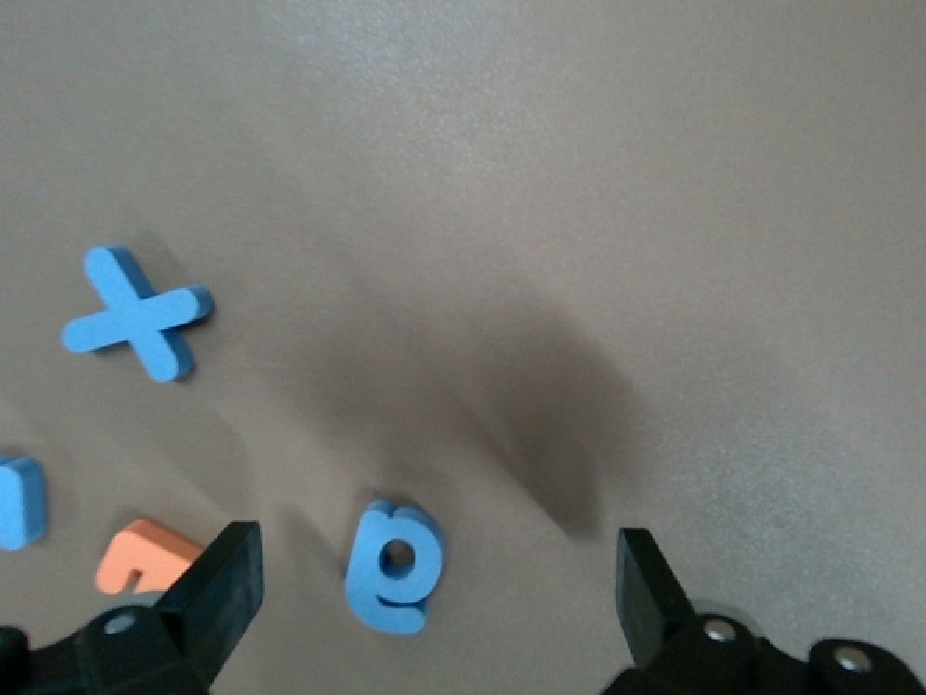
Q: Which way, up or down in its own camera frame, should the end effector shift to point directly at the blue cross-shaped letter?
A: up
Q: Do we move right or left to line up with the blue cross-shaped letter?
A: left
